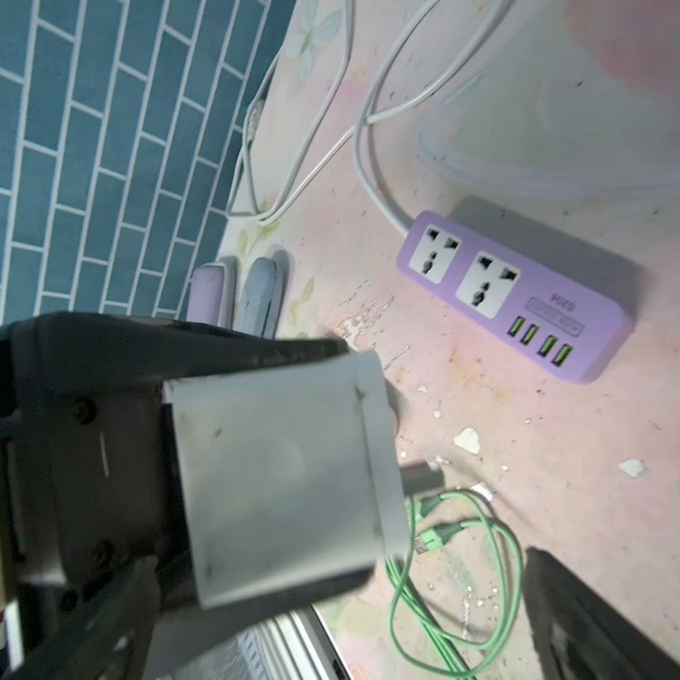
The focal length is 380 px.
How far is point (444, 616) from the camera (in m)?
0.296
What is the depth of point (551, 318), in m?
0.228
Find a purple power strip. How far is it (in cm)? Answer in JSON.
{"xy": [543, 313], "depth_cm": 23.1}
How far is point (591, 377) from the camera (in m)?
0.226
